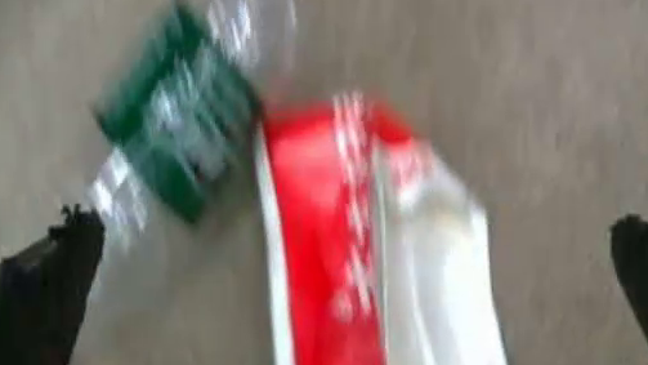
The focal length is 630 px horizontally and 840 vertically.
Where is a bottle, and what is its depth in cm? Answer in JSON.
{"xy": [177, 123], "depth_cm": 26.8}
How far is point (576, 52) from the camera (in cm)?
30.4
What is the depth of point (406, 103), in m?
0.31
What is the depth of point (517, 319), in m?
0.28
